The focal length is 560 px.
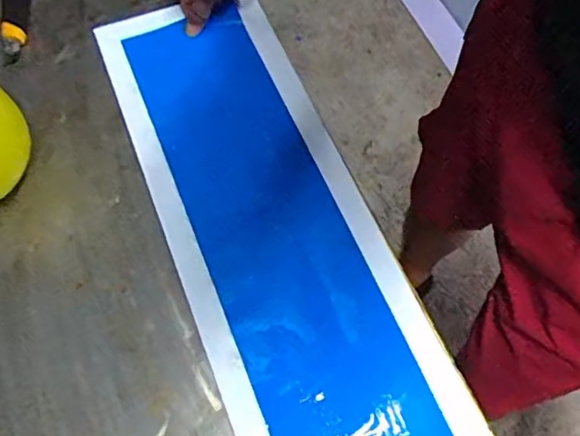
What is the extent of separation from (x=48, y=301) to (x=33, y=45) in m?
0.317

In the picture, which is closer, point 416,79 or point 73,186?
point 73,186

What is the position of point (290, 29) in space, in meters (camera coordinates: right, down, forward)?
(0.001, -0.576, 1.697)

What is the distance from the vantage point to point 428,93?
1.534 meters

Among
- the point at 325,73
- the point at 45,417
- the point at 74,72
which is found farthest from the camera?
the point at 325,73

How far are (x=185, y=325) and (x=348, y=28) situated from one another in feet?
4.590

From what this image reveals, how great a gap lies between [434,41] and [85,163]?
1361mm

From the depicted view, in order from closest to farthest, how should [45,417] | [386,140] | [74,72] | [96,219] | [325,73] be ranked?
[45,417]
[96,219]
[74,72]
[386,140]
[325,73]

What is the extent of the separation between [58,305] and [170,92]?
0.262 metres

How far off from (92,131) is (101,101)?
45 mm

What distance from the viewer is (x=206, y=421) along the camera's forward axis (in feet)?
1.613

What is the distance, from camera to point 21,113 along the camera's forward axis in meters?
0.549

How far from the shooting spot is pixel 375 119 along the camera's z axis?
1.522m

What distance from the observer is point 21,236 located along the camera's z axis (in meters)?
0.540

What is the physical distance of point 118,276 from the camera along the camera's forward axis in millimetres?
537

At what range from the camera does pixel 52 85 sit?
1.997 ft

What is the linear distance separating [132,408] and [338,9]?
60.56 inches

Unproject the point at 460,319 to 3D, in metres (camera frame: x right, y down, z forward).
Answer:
(0.394, 0.234, 1.301)

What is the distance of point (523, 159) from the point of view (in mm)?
529

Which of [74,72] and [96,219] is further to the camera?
[74,72]

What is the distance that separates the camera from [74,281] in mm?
533

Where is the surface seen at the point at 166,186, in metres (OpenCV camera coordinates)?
(-0.134, -0.035, 0.604)

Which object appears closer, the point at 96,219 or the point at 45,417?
the point at 45,417
